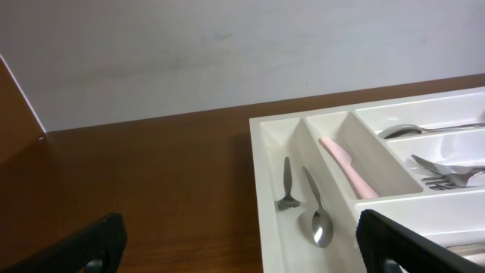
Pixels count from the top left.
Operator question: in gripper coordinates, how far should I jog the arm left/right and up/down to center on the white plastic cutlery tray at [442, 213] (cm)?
Go 20.2 centimetres to the right and 10.6 centimetres down.

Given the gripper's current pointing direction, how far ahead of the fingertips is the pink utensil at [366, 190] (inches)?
6.9 inches.

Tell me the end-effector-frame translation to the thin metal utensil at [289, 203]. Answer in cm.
Using the gripper's own axes, the move from the fingertips to the thin metal utensil at [289, 203] is 5.9 centimetres to the right, 14.1 centimetres down and 17.3 centimetres forward.

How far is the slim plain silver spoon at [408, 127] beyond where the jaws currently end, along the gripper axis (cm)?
Around 30.3 centimetres forward.

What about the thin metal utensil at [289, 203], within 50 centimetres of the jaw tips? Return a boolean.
True

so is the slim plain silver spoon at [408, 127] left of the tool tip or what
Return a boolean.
False

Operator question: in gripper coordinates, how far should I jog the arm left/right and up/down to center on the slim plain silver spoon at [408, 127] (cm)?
Aligning the claw with the slim plain silver spoon at [408, 127] in the gripper's own frame takes 27.5 centimetres to the right and 9.3 centimetres down.

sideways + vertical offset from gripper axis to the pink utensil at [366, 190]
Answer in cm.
To line the gripper up with the pink utensil at [366, 190] in its own frame, it should move 15.4 centimetres to the right and 12.2 centimetres down.

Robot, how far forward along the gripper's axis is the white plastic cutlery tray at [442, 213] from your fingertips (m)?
Close to 0.117 metres.

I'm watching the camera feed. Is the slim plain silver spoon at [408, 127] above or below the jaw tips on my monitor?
The slim plain silver spoon at [408, 127] appears above the jaw tips in the image.

